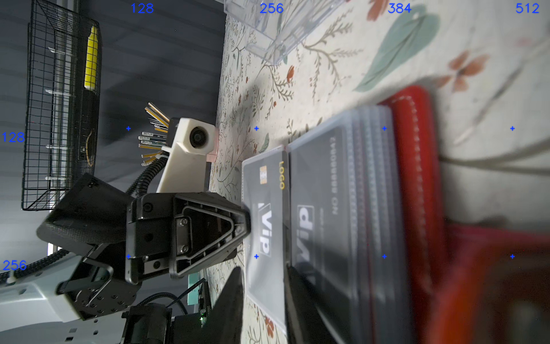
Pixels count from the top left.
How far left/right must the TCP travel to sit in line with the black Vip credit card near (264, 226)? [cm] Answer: 0.2 cm left
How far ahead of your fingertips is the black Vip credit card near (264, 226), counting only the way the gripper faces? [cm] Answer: 2.9 cm
